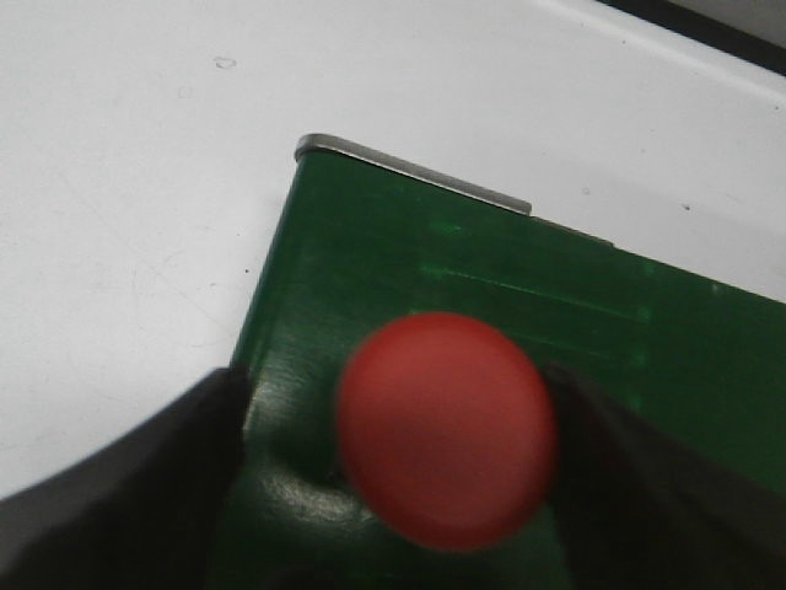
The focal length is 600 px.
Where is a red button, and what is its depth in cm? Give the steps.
Pixel: (446, 417)
Endpoints: (446, 312), (446, 550)
Size in pixels = 550 - 312 = 238 px
Real size: about 4.1 cm
Distance = focal length * real size / size in pixels = 600 * 4.1 / 238 = 10.3 cm
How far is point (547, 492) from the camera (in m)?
0.108
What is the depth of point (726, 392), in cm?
20.4
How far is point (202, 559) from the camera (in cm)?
10.3
